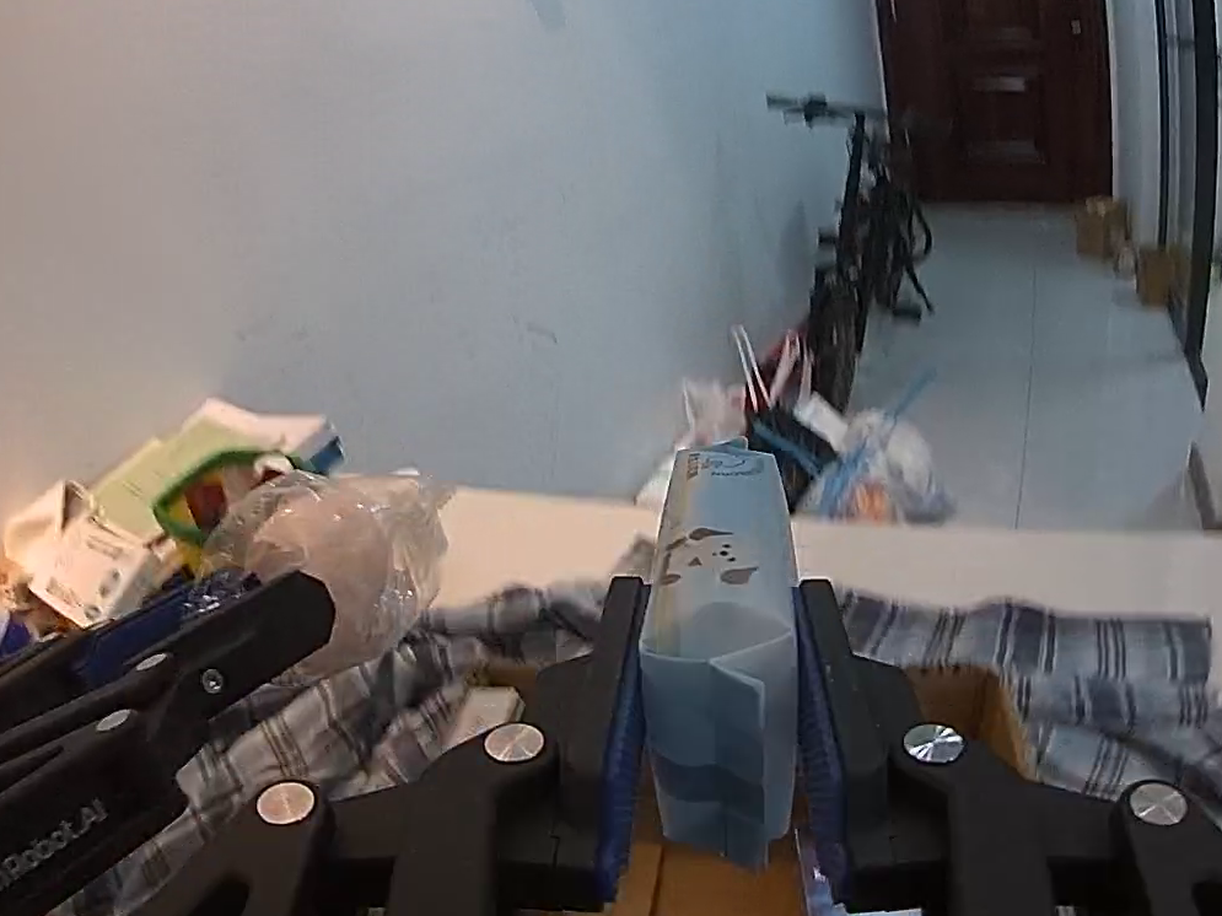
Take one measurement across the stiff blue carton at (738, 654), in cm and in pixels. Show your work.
Physical size ≈ 2.1 cm
Opposite edges: (641, 656), (796, 654)
Size in the image = √((796 - 641)² + (656 - 654)²) = 155 px
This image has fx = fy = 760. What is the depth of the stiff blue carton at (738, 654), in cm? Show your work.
Depth = focal length × physical size / size in the image = 760 × 2.1 / 155 = 10.3 cm
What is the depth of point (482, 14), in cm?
106.8
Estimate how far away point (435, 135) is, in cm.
102.6
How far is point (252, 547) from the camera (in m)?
0.17
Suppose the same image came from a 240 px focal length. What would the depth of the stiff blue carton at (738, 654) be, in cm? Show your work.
Depth = focal length × physical size / size in the image = 240 × 2.1 / 155 = 3.3 cm
